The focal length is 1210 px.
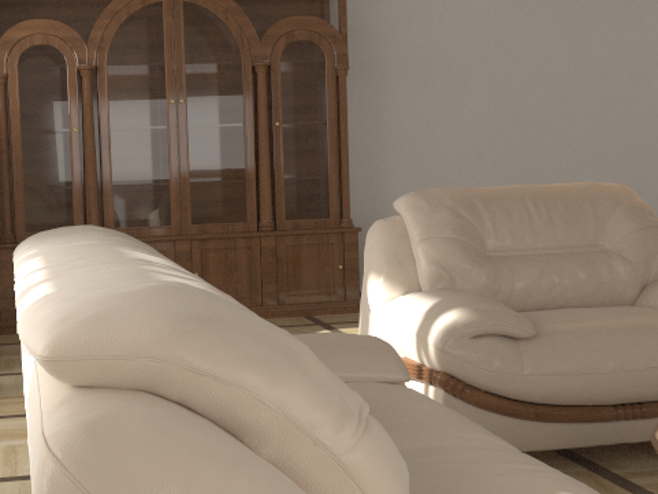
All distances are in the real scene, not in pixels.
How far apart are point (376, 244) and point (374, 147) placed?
12.8 ft

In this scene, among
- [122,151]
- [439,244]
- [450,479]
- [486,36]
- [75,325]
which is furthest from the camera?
[486,36]

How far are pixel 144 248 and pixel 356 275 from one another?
5.31m

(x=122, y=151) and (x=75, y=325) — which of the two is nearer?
(x=75, y=325)

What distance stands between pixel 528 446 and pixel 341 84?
4188 millimetres

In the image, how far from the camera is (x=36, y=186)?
7292 mm

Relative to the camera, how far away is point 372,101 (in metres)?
8.38

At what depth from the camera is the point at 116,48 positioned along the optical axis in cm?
735

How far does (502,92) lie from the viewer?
8620 mm

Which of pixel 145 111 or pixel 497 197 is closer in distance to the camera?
pixel 497 197

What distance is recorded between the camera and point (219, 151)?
757 cm

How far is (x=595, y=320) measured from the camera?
4.03 metres

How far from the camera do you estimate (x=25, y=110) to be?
285 inches

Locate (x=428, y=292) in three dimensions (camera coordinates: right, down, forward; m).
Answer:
(0.34, 0.15, 4.19)

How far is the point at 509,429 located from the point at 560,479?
5.69 ft

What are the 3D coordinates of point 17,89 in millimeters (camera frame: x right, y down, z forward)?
(-1882, -950, 7210)

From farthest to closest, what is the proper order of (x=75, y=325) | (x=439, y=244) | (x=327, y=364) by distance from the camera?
(x=439, y=244) → (x=327, y=364) → (x=75, y=325)

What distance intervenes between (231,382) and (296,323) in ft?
19.7

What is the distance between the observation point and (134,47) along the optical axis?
7.38 m

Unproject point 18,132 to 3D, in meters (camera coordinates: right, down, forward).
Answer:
(-1.88, -0.70, 7.23)

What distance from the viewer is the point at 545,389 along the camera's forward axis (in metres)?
3.86

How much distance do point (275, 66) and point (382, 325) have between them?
3.61m
